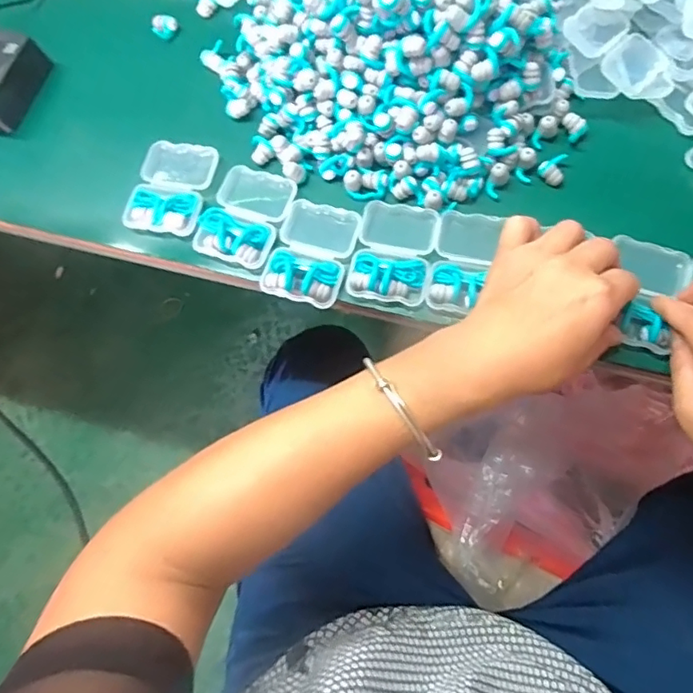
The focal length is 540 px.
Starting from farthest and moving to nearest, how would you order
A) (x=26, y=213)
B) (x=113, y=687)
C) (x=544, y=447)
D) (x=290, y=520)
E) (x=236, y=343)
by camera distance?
(x=236, y=343)
(x=544, y=447)
(x=26, y=213)
(x=290, y=520)
(x=113, y=687)

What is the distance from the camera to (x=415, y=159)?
386mm

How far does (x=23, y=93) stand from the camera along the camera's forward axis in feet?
1.512

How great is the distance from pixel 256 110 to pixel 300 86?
0.055 m

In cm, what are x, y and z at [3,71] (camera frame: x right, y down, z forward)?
(-27.4, -22.3, 44.1)

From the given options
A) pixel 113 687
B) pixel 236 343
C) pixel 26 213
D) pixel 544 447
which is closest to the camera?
pixel 113 687

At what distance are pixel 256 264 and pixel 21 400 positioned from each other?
1.039 m

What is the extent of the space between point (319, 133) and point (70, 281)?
1093 mm

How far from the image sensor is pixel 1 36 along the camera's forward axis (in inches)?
17.50

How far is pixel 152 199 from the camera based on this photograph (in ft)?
1.350

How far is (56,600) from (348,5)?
389mm

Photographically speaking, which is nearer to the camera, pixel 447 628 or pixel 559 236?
pixel 559 236

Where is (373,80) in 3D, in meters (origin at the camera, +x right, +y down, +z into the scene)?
(0.020, -0.191, 0.370)

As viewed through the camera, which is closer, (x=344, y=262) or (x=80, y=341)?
(x=344, y=262)

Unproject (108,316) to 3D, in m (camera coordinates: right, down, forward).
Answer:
(-0.524, -0.071, 1.244)

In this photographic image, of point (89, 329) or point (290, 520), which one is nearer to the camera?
point (290, 520)

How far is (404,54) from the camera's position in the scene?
355 millimetres

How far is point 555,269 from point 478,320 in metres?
0.052

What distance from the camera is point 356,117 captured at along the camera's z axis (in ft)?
1.258

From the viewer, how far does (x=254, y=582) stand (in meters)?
0.484

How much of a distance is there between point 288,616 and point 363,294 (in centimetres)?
28.2

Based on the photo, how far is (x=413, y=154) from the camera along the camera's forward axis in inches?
15.16

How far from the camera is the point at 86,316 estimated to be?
1254 mm
